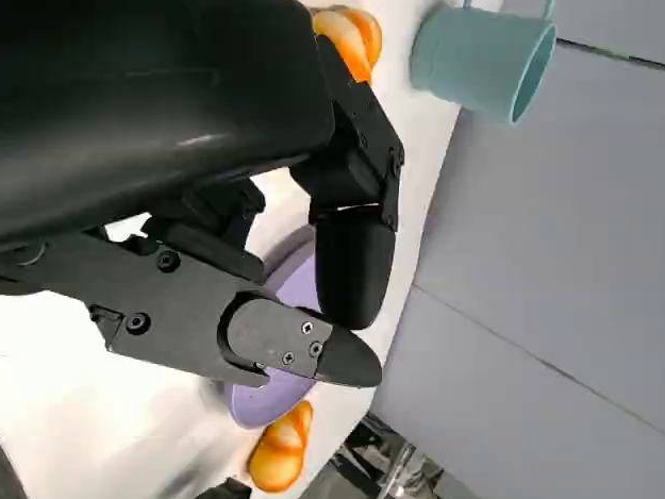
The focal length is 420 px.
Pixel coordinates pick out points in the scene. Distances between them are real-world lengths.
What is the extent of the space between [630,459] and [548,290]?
248 millimetres

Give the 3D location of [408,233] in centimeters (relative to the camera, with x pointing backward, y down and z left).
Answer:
(-56.0, -2.1, -10.1)

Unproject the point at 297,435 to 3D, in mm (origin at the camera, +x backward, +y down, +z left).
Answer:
(-449, 201, 38)

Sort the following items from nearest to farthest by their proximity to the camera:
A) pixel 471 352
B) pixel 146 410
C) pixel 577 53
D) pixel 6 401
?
pixel 6 401 → pixel 146 410 → pixel 577 53 → pixel 471 352

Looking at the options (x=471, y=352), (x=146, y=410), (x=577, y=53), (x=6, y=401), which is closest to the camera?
(x=6, y=401)

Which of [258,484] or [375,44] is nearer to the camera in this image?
[375,44]

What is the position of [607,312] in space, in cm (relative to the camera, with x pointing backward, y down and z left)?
(-48.2, 7.4, -32.3)

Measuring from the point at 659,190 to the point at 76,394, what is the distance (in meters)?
0.518

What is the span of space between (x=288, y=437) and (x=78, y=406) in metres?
0.258

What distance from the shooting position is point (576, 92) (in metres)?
0.429

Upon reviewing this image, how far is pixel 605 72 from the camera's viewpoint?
16.02 inches

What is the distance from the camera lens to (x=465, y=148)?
528mm

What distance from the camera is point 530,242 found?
0.513 m

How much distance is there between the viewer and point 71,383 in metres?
0.219

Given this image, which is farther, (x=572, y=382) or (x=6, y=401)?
(x=572, y=382)

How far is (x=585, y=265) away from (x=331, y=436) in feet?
1.617

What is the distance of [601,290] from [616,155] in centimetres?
15.7

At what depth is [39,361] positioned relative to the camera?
7.79 inches

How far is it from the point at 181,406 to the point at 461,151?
430 mm

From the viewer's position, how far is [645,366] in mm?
475

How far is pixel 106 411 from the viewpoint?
0.249 metres

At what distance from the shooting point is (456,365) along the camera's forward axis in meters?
0.658

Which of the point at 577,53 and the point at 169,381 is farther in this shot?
the point at 577,53
